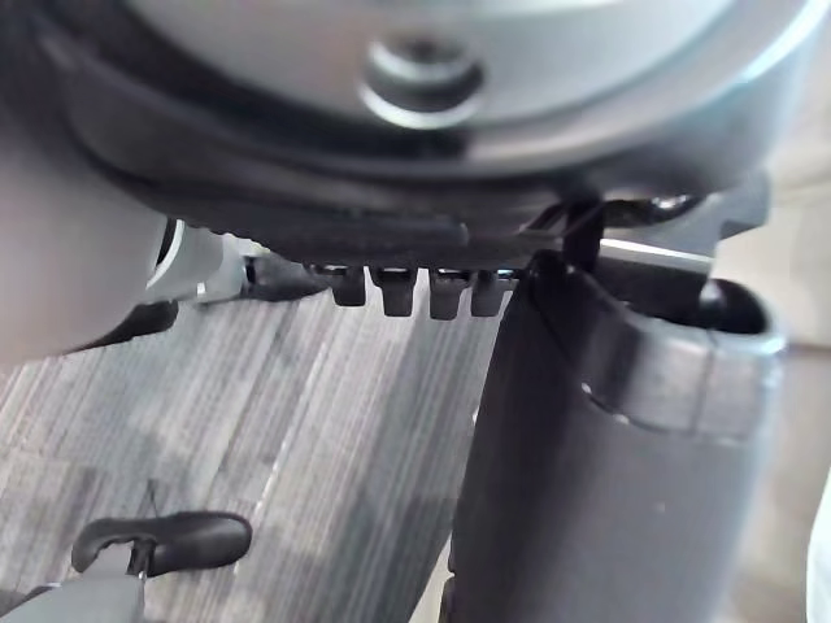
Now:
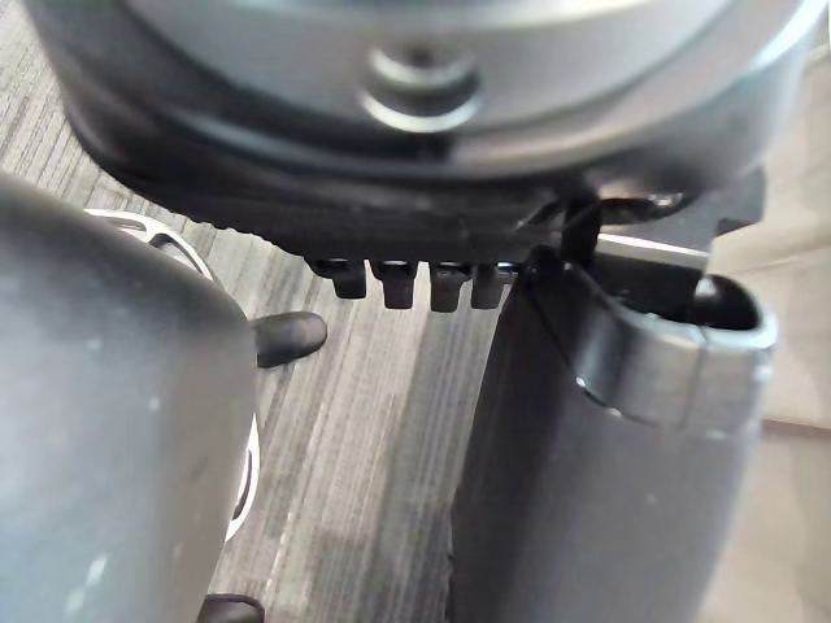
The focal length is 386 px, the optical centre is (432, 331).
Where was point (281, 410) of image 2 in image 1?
[282, 343]
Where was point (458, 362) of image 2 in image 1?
[461, 316]
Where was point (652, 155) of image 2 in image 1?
on the gripper
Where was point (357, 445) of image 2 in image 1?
[354, 386]
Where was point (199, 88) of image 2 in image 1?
on the gripper
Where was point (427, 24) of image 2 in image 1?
moved
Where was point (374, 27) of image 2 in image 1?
moved
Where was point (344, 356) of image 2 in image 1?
hidden
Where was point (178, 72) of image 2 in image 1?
on the gripper
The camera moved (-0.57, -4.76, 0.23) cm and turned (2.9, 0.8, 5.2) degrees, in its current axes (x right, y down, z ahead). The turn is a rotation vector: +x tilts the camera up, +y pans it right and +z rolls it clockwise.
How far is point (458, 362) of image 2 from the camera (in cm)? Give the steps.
In image 1: (461, 316)
Lens distortion: small
Without the rotation = (461, 316) rotated by (-2.9, -0.8, -5.2) degrees = (455, 333)
Parallax in y = 333 − 362 = -29 px
Pixels from centre = 333 − 331 = 2 px
Depth = (focal length × move down − pixels from centre × move ahead) ÷ parallax = (386 × (-4.76) − 2 × 0.23) ÷ (-29) = (-1837.36 − 0.46) ÷ (-29) = -1837.82 ÷ (-29) = 63.4 cm
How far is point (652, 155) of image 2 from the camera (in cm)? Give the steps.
In image 1: it moves with the camera, so can't triangulate
Depth by eye ≈ 4.6 cm
